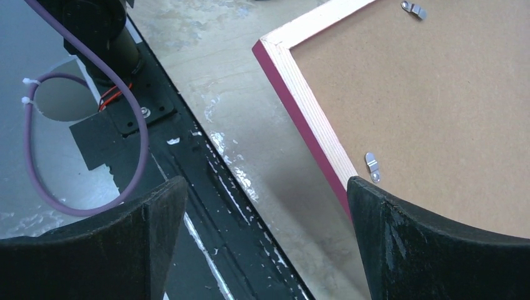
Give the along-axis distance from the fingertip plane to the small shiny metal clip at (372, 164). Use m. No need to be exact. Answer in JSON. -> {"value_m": 0.04}
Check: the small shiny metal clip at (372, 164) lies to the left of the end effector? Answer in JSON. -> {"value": false}
